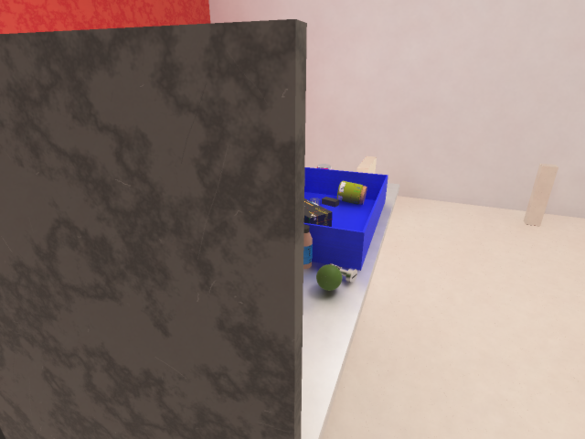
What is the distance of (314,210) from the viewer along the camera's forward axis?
3.923 ft

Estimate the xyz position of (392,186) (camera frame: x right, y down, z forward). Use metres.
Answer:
(0.494, -0.165, 1.710)

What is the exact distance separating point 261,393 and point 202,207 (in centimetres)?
19.1

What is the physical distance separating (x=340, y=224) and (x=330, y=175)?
1.121 feet

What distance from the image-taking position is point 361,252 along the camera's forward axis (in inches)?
38.21

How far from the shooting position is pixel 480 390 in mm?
1626

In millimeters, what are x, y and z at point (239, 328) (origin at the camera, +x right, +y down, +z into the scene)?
(-48, 98, 310)

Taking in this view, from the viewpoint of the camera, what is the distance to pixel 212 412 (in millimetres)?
374

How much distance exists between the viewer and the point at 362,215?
1360 millimetres

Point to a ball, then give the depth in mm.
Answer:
(329,277), 866 mm

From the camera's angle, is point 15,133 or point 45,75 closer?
point 45,75

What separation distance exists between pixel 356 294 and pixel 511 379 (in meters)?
1.337

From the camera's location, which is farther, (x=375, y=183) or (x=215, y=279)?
(x=375, y=183)

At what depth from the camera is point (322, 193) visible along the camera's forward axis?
1.591 metres

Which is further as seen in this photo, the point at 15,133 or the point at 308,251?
the point at 308,251

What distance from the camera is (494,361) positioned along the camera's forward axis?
5.851 ft

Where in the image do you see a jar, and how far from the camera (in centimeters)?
[352,193], 141.3 centimeters

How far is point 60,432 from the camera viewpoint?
543mm

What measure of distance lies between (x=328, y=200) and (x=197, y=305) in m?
1.166
